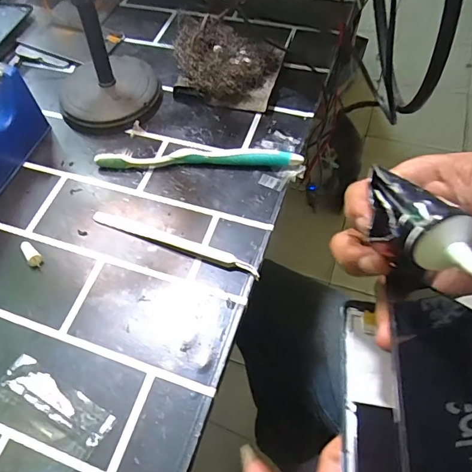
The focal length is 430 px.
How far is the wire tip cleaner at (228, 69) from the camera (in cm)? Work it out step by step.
Opposite edges: (173, 47), (279, 72)
True size parallel to the image plane: about 11.2 cm
Apparent size = sqrt((279 - 173)^2 + (72 - 47)^2) = 109 px
Depth = focal length * true size / apparent size = 430 * 11.2 / 109 = 44.2 cm
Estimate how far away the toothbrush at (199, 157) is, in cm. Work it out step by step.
Opposite edges: (94, 158), (304, 158)
True size parallel to the image plane: about 19.1 cm
Apparent size = 304 - 94 = 210 px
Depth = focal length * true size / apparent size = 430 * 19.1 / 210 = 39.1 cm
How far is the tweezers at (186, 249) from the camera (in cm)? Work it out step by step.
Opposite edges: (93, 215), (258, 272)
True size parallel to the image plane: about 14.3 cm
Apparent size = sqrt((258 - 93)^2 + (272 - 215)^2) = 175 px
Depth = focal length * true size / apparent size = 430 * 14.3 / 175 = 35.1 cm
